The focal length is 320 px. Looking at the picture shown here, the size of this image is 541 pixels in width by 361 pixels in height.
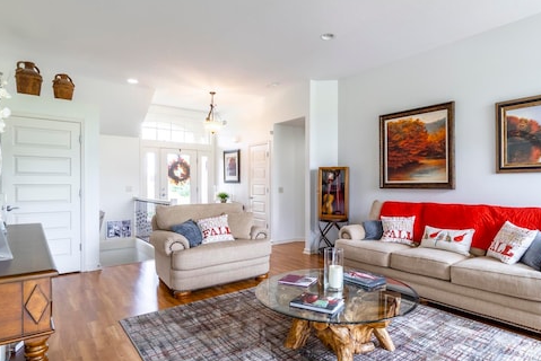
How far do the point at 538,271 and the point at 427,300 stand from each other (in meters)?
0.97

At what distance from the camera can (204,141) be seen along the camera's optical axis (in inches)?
337

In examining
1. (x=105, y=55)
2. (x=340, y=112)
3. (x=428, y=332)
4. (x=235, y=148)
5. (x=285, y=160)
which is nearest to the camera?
(x=428, y=332)

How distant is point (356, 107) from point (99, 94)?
14.2 ft

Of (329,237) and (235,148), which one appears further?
(235,148)

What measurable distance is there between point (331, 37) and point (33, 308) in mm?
3578

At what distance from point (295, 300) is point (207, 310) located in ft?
4.01

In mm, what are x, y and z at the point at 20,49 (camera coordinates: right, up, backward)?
(-3105, 1653, -4389)

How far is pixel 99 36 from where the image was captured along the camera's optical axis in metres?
3.84

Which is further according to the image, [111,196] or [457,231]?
[111,196]

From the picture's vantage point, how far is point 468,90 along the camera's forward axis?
3.57m

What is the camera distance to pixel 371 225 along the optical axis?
12.8 ft

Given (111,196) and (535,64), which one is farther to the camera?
(111,196)

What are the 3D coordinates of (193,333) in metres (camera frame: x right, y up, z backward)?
(-0.58, -1.19, -2.56)

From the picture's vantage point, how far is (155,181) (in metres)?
7.89

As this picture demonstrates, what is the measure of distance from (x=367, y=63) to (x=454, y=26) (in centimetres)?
133

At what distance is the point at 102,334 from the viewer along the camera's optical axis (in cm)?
263

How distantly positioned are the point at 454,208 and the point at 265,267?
7.52 ft

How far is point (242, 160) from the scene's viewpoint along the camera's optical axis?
7358mm

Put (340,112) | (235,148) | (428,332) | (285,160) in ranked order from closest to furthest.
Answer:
(428,332) → (340,112) → (285,160) → (235,148)

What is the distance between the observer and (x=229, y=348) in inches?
90.9

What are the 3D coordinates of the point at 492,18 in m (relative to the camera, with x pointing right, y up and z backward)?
(2.28, 1.66, -3.09)

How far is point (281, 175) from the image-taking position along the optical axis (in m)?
6.35
